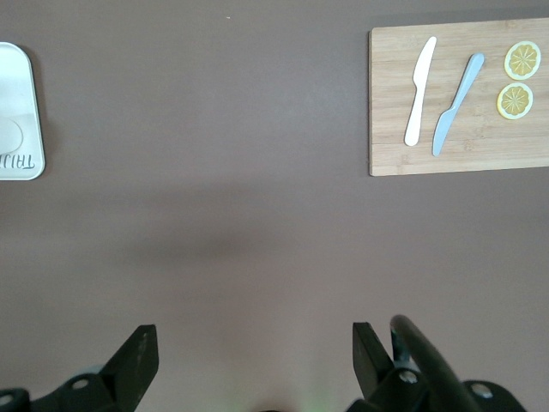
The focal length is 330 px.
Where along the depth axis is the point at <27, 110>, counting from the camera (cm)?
Maybe 55.3 cm.

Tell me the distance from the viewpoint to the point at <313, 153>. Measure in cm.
That's 57.8 cm.

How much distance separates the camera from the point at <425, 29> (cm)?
The point at <425, 29> sits about 52.8 cm away.

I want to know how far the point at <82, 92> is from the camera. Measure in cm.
I'd say 55.2 cm.

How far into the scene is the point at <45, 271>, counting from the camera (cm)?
Looks like 61.3 cm.

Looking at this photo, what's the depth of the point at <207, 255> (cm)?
That's 61.1 cm.

